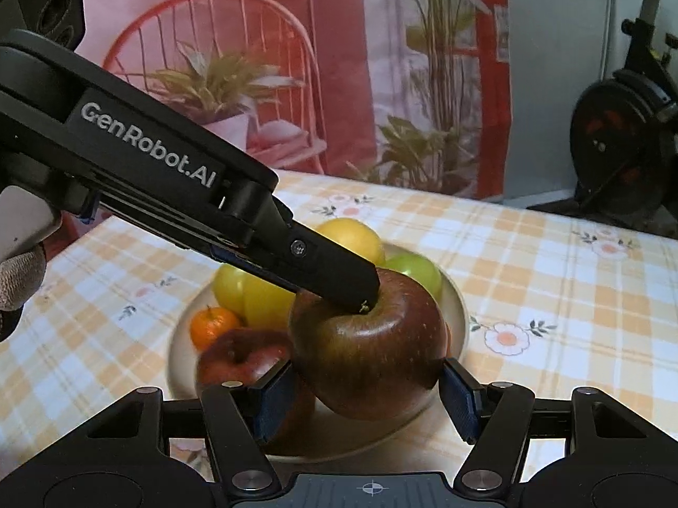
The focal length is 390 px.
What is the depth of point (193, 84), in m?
0.575
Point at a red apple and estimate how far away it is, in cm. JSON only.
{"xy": [372, 365], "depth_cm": 11.9}
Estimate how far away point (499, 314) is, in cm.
26.7
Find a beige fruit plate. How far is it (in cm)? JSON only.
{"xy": [329, 438], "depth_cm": 19.3}
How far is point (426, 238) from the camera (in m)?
0.359
